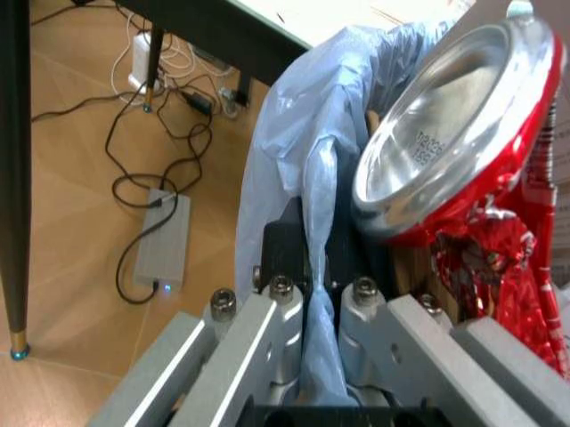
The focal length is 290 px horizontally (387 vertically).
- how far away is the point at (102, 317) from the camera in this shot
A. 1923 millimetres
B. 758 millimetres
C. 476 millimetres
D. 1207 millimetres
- B
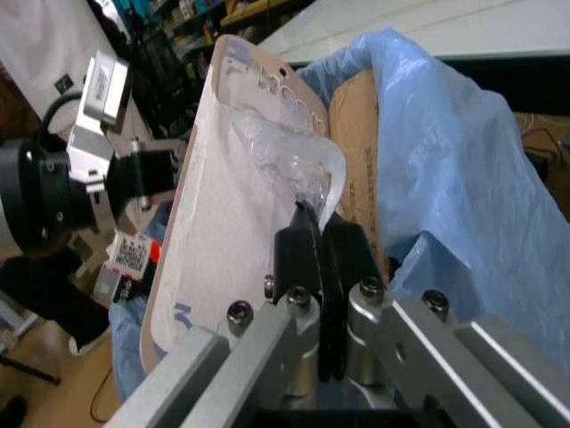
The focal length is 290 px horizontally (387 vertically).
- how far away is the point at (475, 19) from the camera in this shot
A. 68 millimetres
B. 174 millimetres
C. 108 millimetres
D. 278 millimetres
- D
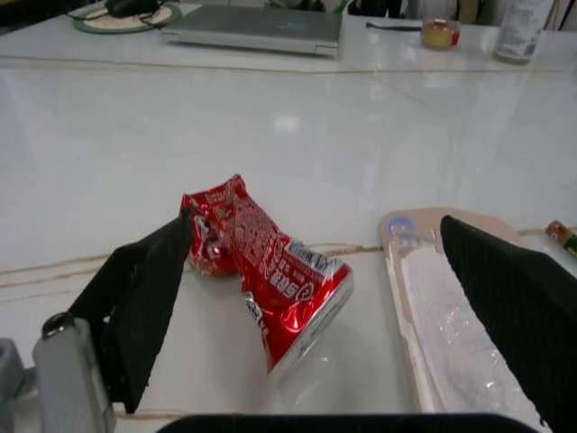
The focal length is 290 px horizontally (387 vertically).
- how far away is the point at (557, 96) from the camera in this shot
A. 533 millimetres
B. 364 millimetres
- B
